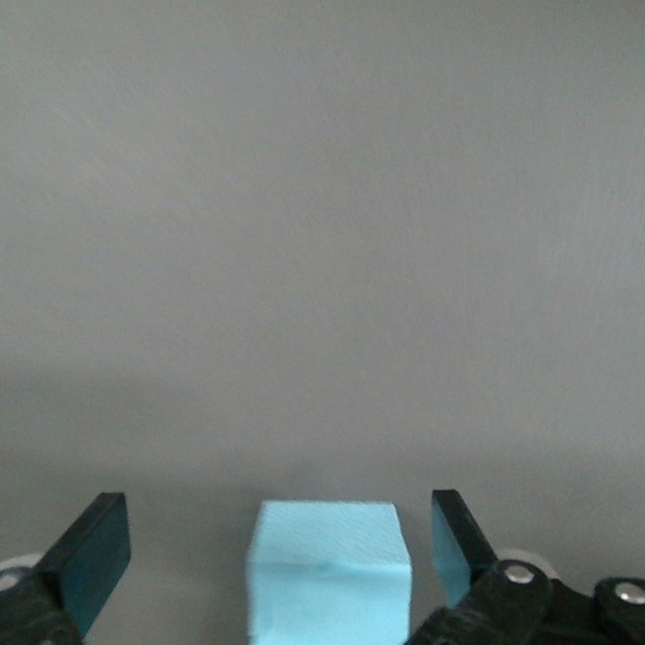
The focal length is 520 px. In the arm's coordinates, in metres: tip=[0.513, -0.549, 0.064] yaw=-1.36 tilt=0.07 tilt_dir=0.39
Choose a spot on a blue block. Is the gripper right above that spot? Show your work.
Blue block: at (327, 573)
Spot straight below the gripper: (294, 464)
Error right in the picture ≈ 0.014 m
Error up in the picture ≈ -0.025 m
Picture right, in the arm's axes = (cos(yaw), sin(yaw)) = (cos(-1.36), sin(-1.36)) = (0.209, -0.978)
Picture up, in the arm's axes = (-sin(yaw), cos(yaw)) = (0.978, 0.209)
Move = error right × picture right + error up × picture up = 0.014 × (0.209, -0.978) + (-0.025) × (0.978, 0.209) = (-0.022, -0.019) m
New position = tip + move = (0.513, -0.549) + (-0.022, -0.019) = (0.491, -0.568) m
Distance to move = √((-0.022)² + (-0.019)²) = 0.029 m
Lined up (within 0.02 m)? 0.029 ≥ 0.02, so no
